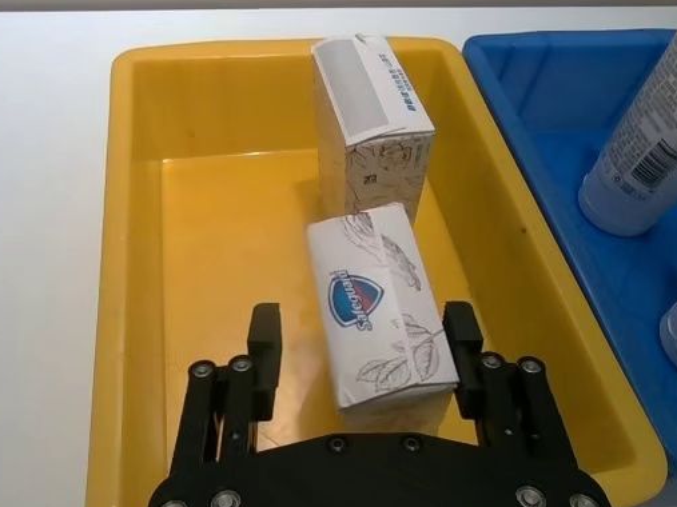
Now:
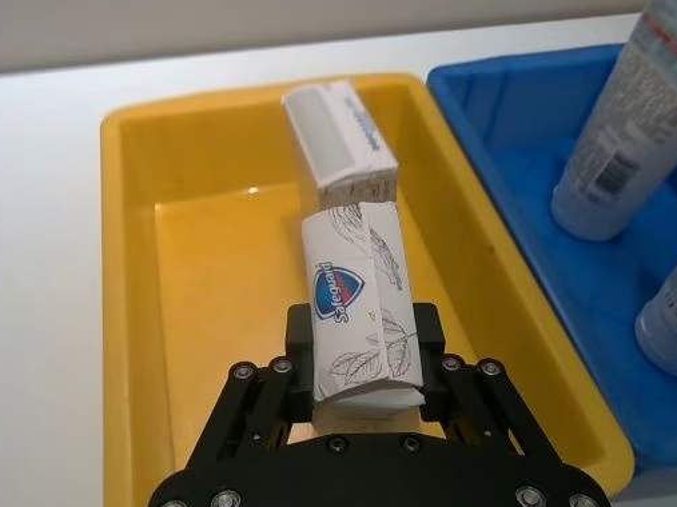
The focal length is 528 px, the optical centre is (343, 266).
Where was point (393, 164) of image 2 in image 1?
[429, 127]
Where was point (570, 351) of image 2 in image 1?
[604, 345]
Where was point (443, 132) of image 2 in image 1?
[478, 104]
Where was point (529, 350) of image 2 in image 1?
[556, 340]
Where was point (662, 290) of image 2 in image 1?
out of view
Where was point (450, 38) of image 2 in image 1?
[484, 13]
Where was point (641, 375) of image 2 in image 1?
[663, 378]
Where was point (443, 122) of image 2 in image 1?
[479, 93]
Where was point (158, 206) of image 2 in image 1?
[166, 160]
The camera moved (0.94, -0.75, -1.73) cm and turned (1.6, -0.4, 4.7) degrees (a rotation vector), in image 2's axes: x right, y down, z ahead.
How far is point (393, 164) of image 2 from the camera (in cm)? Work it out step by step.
Match in image 1: (429, 127)
Lens distortion: small
Corrected for the turn = (429, 127) rotated by (-1.6, 0.4, -4.7) degrees = (421, 136)
Disparity in x = 421 − 393 = 28 px
Pixels from centre = 421 − 343 = 78 px
Depth = (focal length × move right − pixels from centre × move ahead) / disparity = (528 × 0.94 − 78 × (-1.73)) / 28 = (496.32 − (-134.94)) / 28 = 631.26 / 28 = 22.5 cm
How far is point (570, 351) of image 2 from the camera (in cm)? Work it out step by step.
Match in image 1: (604, 345)
Lens distortion: small
Corrected for the turn = (604, 345) rotated by (-1.6, 0.4, -4.7) degrees = (616, 338)
Disparity in x = 616 − 570 = 46 px
Pixels from centre = 616 − 343 = 273 px
Depth = (focal length × move right − pixels from centre × move ahead) / disparity = (528 × 0.94 − 273 × (-1.73)) / 46 = (496.32 − (-472.29)) / 46 = 968.61 / 46 = 21.1 cm
